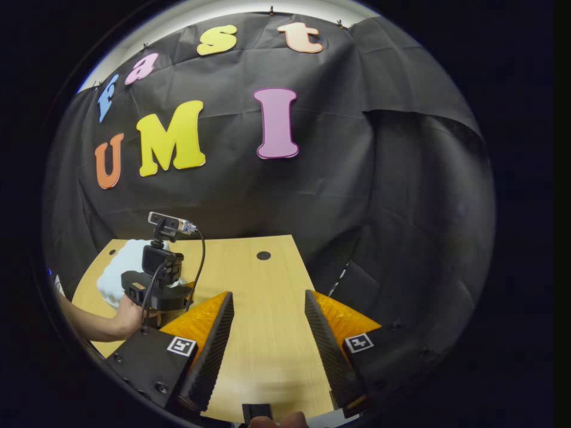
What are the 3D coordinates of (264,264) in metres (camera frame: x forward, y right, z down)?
(0.723, -0.076, 0.216)

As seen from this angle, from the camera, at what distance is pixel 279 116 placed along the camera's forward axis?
67.4 centimetres

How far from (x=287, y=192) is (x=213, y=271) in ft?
1.539

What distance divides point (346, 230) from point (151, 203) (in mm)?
936

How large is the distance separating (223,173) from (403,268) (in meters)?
0.854

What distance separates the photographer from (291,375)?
0.987 feet

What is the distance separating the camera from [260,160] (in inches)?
29.22

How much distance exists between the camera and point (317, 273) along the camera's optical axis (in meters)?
1.045

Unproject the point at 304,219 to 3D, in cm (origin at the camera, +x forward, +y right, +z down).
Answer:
(88.8, 8.6, 2.7)

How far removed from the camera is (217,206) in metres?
0.793

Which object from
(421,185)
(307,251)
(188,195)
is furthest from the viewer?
(307,251)

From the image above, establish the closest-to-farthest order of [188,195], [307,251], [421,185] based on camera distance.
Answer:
[421,185], [188,195], [307,251]

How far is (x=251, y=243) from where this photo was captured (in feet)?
2.784

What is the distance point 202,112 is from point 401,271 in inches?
42.34

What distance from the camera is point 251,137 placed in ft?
2.280

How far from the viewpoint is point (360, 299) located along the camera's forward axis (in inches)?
36.10

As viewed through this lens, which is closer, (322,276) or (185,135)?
(185,135)

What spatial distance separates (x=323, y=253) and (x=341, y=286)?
0.993 feet

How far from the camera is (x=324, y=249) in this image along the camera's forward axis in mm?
975

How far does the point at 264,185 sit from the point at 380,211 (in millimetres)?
523

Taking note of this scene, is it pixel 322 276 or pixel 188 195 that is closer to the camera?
pixel 188 195

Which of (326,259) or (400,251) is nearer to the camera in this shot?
(400,251)

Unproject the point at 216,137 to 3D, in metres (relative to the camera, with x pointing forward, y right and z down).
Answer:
(0.674, -0.255, -0.346)
